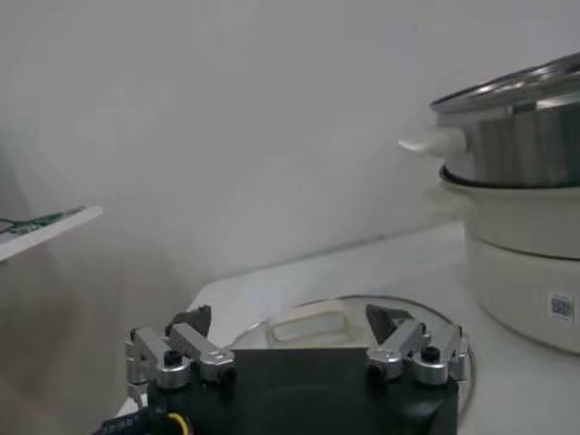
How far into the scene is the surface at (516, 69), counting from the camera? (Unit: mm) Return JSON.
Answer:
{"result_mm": 627}
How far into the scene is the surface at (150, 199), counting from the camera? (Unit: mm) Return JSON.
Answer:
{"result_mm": 735}
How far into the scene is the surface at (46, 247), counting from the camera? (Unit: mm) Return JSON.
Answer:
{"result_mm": 781}
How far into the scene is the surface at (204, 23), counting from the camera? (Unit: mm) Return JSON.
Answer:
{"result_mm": 648}
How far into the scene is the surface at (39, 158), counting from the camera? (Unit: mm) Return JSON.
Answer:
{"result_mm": 737}
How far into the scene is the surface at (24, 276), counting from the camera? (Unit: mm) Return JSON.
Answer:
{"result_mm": 802}
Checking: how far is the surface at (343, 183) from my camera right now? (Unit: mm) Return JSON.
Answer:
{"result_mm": 697}
